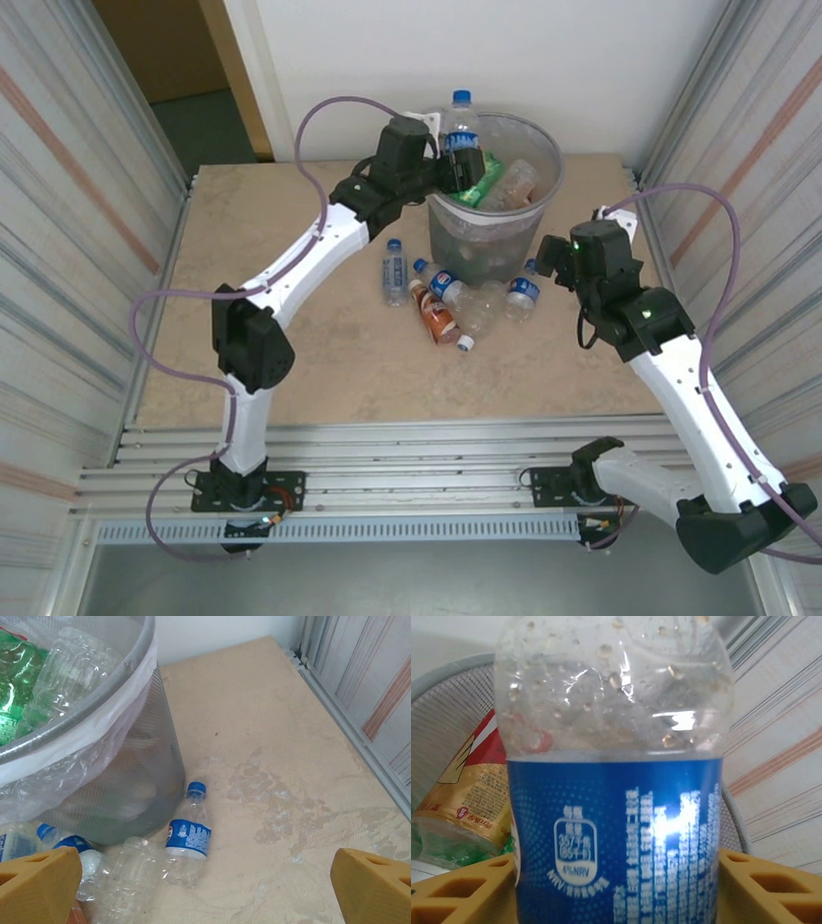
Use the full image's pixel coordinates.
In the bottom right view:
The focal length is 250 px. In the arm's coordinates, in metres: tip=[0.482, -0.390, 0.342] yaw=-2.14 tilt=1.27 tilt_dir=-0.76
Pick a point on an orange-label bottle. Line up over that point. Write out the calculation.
Orange-label bottle: pixel (473, 786)
Spot straight below the gripper: (616, 859)
Offset right in the picture ≈ -0.060 m
Offset up in the picture ≈ 0.057 m
Picture right, in the arm's axes = (cos(yaw), sin(yaw)) = (cos(-2.14), sin(-2.14)) = (-0.539, -0.842)
Picture up, in the arm's axes = (-sin(yaw), cos(yaw)) = (0.842, -0.539)
Move = offset right × picture right + offset up × picture up = -0.060 × (-0.539, -0.842) + 0.057 × (0.842, -0.539) = (0.080, 0.020) m
Goal = tip + move = (0.482, -0.390) + (0.080, 0.020) = (0.562, -0.370) m
Distance to move = √(0.080² + 0.020²) = 0.082 m
Already lined up (within 0.02 m)? 0.082 ≥ 0.02, so no
